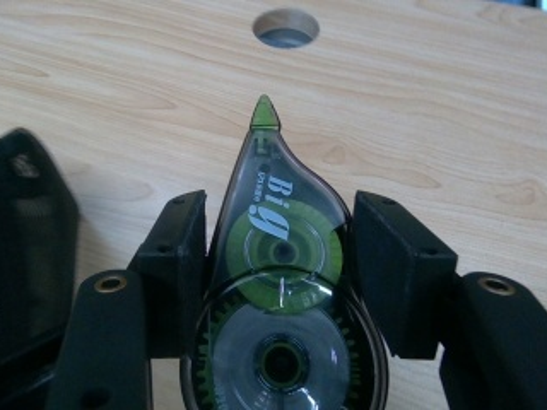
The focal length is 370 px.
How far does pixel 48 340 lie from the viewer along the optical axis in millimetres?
62

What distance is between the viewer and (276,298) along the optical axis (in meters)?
0.08

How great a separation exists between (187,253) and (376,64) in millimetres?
232

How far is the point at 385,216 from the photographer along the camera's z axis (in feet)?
0.29

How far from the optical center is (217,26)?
0.28m

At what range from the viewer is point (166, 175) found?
0.672 feet

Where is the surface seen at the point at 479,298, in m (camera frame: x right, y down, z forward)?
(0.035, 0.016, 0.066)

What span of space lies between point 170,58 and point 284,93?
87 mm

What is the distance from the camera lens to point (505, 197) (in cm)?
20.7

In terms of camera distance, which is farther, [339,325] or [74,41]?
[74,41]

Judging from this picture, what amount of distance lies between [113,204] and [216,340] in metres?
0.14

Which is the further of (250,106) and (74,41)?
(74,41)

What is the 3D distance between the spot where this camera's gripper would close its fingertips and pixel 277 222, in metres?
0.03

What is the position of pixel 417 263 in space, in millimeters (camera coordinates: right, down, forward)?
(27, 11, 72)

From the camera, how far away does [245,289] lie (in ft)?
0.26

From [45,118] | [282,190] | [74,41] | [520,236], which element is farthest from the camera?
[74,41]

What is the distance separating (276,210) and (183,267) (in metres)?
0.03

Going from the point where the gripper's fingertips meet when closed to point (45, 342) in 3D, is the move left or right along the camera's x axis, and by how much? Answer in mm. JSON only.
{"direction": "left", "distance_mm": 39}

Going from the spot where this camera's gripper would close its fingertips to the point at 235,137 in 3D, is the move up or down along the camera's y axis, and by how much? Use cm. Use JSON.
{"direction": "up", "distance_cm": 4.7}

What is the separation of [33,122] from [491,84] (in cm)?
29.6

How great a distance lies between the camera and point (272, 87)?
0.801 feet

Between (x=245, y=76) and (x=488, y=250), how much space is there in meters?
0.17

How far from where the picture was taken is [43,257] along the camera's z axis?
116 mm

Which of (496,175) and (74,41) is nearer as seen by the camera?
(496,175)

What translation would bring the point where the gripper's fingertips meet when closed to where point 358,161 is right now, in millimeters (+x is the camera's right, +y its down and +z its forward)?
(48, -31, 103)

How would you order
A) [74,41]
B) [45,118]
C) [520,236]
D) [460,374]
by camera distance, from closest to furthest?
1. [460,374]
2. [520,236]
3. [45,118]
4. [74,41]

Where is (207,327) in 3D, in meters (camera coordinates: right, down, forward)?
(-0.014, 0.026, 0.077)
